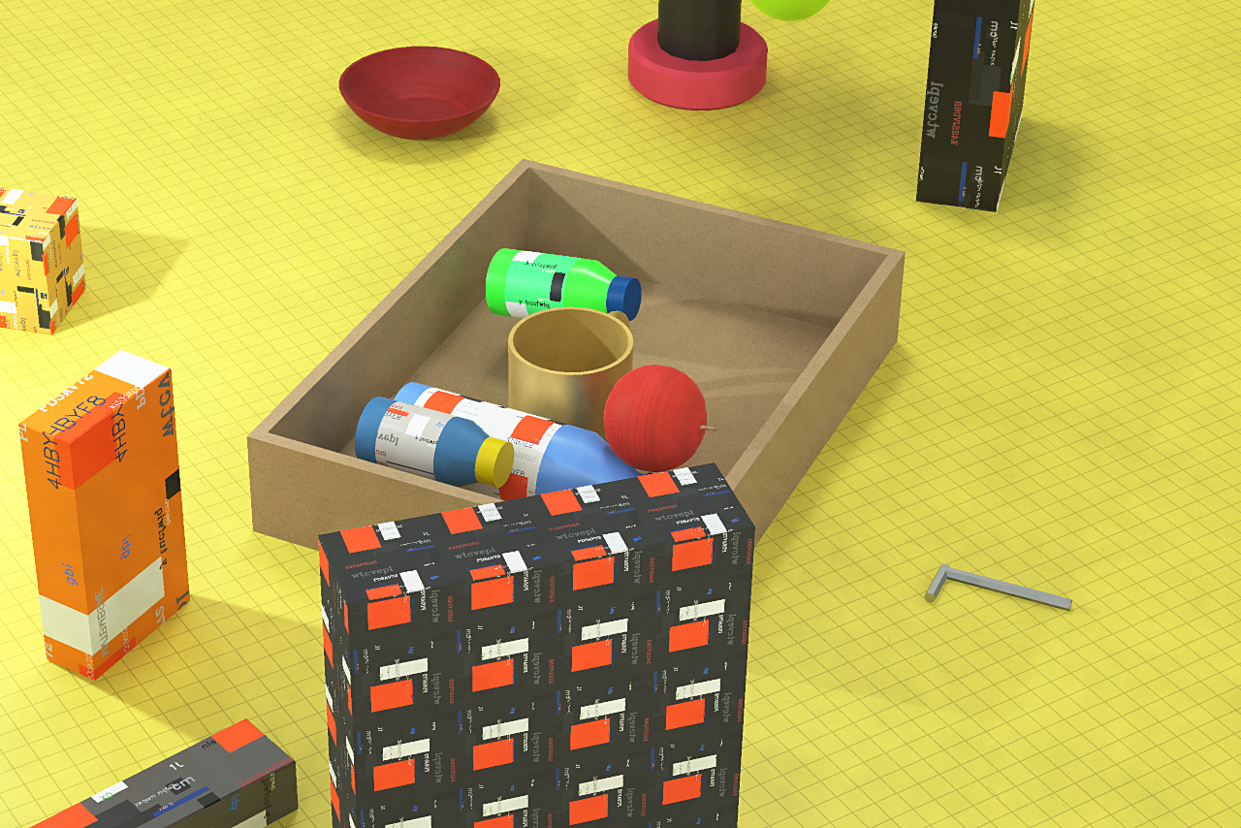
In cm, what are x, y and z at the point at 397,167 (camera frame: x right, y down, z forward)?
(-17.5, -19.5, 224.1)

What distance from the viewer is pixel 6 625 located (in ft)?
5.768

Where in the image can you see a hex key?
[993,587]

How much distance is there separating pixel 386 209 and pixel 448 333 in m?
0.191

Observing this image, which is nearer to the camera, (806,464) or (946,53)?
(806,464)

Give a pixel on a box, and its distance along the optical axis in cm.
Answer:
(106, 512), 167.0 cm

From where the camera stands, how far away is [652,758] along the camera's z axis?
4.760 ft

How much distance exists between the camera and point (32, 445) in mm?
1635

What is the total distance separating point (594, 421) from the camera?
1.874 metres

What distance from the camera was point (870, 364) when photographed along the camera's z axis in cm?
199.4

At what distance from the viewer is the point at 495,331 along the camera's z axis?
204.2 cm

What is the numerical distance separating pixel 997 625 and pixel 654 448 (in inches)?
9.51

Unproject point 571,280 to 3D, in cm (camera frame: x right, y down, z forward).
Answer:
(-3.4, -9.2, 195.2)

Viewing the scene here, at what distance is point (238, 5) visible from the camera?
246.9 cm

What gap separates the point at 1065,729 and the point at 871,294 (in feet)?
1.268

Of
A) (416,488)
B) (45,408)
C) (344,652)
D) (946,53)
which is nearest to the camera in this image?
(344,652)

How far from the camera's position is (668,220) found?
206.6 centimetres

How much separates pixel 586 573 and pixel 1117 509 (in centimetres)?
62.1

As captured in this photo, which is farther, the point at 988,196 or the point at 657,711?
the point at 988,196
